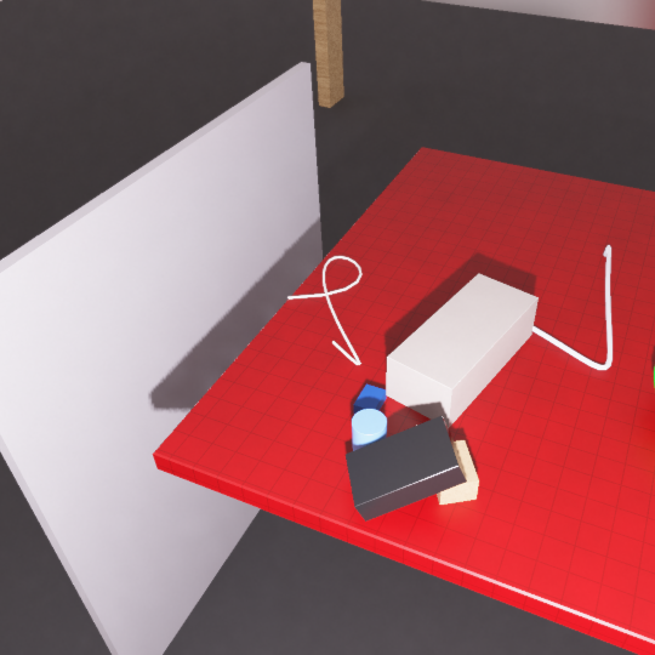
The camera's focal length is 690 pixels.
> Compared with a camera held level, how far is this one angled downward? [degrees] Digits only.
40
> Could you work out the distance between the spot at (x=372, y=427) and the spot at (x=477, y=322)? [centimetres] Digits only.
19.7
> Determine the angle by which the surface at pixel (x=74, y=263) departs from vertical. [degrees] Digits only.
0
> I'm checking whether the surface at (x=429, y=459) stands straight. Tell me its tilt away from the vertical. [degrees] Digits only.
69
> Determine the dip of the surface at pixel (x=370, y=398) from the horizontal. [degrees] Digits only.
0
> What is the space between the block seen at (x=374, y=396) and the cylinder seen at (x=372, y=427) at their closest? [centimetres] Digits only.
2.3
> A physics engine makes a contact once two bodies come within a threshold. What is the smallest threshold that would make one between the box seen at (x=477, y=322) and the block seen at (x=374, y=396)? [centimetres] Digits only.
0.4
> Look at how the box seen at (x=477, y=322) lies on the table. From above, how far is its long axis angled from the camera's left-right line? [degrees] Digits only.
50
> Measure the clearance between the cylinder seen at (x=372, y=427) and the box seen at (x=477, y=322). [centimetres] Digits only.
5.7
